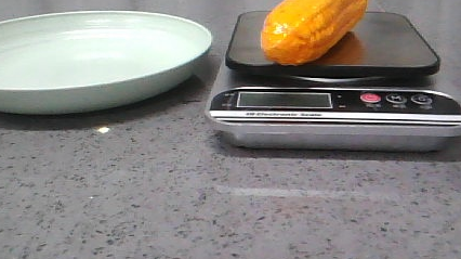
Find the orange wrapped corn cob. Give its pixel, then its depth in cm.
(314, 14), 31.0 cm
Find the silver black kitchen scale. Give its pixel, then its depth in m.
(333, 73), 0.323 m
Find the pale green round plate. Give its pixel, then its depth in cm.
(7, 65), 42.5 cm
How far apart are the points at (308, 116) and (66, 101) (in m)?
0.142
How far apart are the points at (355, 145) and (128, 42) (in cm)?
26.9
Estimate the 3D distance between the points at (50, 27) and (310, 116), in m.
0.293
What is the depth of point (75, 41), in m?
0.474
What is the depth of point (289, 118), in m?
0.289
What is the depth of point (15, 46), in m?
0.450
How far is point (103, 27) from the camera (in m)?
0.483
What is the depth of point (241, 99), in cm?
32.1
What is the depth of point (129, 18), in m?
0.482
